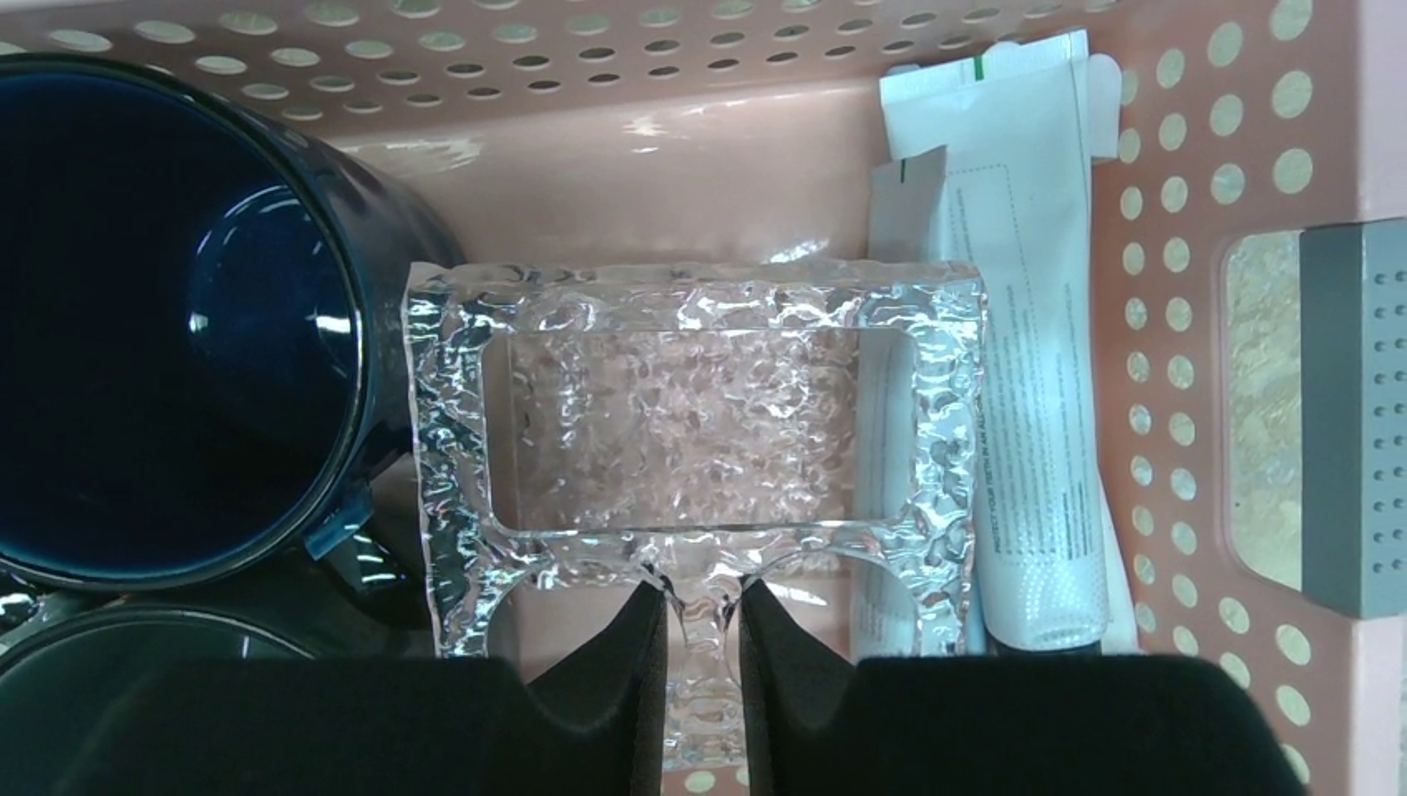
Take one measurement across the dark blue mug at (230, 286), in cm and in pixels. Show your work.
True size ≈ 7.8 cm
Opposite edges: (230, 103), (230, 572)
Apparent size = 572 - 103 = 469 px
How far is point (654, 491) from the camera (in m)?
0.130
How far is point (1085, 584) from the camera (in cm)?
18.6
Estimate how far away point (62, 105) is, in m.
0.118
